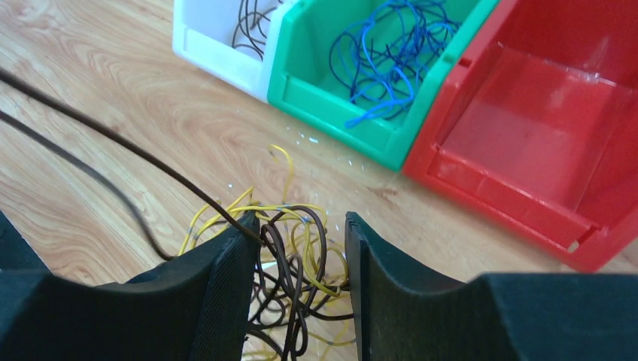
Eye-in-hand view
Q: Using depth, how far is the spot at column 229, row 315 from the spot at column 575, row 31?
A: 30.7 cm
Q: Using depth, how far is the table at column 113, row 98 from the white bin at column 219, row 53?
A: 14.0 cm
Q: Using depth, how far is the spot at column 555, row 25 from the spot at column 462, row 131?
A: 10.7 cm
